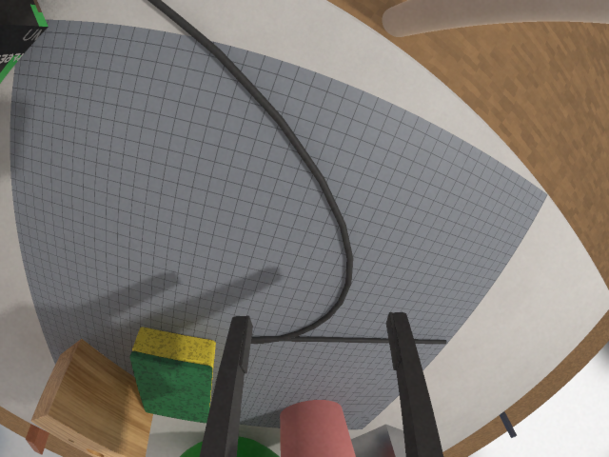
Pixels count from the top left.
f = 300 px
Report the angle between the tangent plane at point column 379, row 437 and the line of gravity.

around 0 degrees

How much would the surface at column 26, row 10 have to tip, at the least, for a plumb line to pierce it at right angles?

around 90 degrees

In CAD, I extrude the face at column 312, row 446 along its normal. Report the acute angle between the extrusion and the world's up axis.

around 87 degrees

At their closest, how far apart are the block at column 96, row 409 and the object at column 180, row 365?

around 0.4 centimetres

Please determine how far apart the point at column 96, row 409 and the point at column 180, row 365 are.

around 9.8 centimetres

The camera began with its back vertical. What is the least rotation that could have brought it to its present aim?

around 60 degrees

